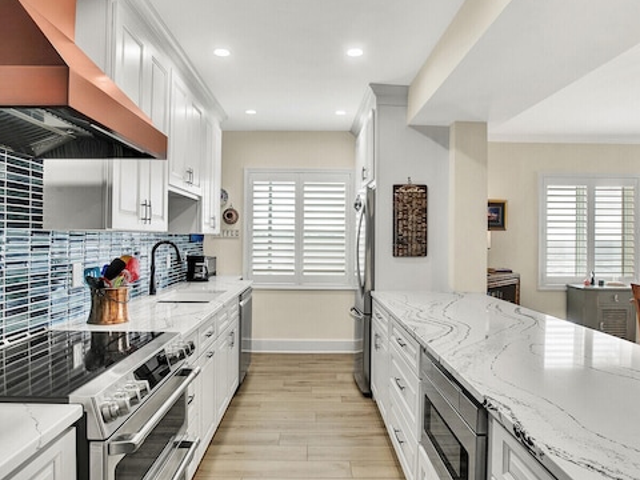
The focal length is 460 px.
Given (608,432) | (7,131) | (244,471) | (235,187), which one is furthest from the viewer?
(235,187)

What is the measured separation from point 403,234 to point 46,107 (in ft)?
9.66

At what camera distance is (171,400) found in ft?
5.50

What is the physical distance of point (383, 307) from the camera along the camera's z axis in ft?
10.6

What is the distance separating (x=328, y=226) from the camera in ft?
17.4

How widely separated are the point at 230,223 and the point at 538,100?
11.1ft

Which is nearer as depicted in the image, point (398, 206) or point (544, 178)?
point (398, 206)

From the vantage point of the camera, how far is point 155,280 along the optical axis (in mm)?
3472

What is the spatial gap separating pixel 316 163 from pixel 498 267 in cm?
245

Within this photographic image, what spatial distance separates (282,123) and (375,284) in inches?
86.0

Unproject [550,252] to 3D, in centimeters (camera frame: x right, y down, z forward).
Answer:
(273, 15, 549)

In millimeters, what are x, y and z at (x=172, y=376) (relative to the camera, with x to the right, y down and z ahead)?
(-566, 526, 1776)

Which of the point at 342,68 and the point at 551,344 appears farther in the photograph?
the point at 342,68

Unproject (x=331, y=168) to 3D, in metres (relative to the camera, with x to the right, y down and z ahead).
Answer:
(0.13, -0.81, 5.29)

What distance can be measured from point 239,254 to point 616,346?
4050 millimetres

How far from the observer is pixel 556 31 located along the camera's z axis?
2.02 metres

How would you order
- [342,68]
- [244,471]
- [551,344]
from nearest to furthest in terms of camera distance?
[551,344] → [244,471] → [342,68]

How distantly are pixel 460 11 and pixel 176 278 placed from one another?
3.06 m

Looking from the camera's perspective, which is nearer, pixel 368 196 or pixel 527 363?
pixel 527 363

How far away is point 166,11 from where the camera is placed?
8.46 feet

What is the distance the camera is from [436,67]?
2906 millimetres

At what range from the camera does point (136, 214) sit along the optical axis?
2.30m

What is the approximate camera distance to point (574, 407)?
116cm
